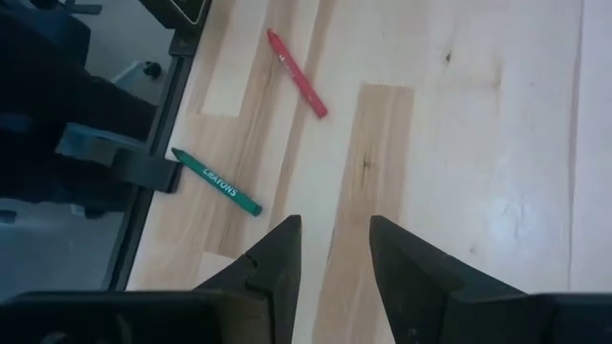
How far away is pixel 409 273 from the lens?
0.073m

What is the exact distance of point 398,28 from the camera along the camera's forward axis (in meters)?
0.225

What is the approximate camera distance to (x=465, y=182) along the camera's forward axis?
192 millimetres

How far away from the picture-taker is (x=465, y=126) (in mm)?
199

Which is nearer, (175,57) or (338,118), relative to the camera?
(338,118)

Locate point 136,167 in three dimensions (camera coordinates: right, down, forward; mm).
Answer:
(-131, -5, 238)

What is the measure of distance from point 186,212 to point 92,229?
49.28 inches

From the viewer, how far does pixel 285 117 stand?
228 mm

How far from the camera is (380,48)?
22.5 cm

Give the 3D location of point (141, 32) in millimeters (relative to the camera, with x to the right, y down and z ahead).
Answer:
(-789, -682, 1469)

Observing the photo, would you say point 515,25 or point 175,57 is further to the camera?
point 175,57

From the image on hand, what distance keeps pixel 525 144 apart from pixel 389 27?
0.401 ft

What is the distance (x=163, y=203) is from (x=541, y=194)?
0.831 feet

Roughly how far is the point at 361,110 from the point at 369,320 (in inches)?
5.38

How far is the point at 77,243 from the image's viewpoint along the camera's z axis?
1215 millimetres

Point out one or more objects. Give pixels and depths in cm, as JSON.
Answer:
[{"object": "red crayon", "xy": [296, 73], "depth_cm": 23.0}, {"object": "green crayon", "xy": [216, 180], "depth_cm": 22.1}]

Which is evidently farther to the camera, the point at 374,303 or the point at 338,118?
the point at 338,118

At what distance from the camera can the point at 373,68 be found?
8.75 inches
